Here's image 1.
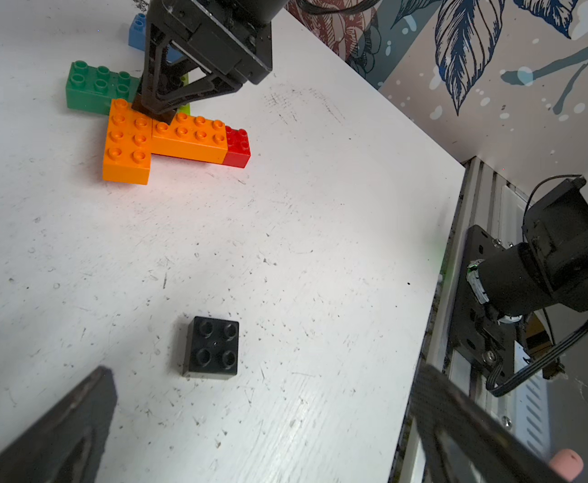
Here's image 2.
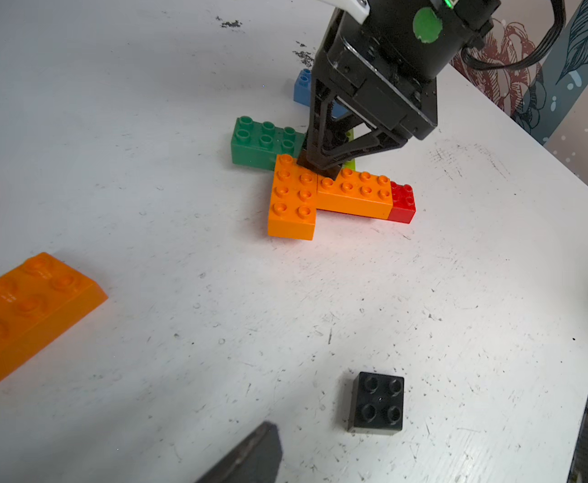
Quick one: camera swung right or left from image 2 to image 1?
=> right
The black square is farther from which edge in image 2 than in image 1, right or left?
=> left
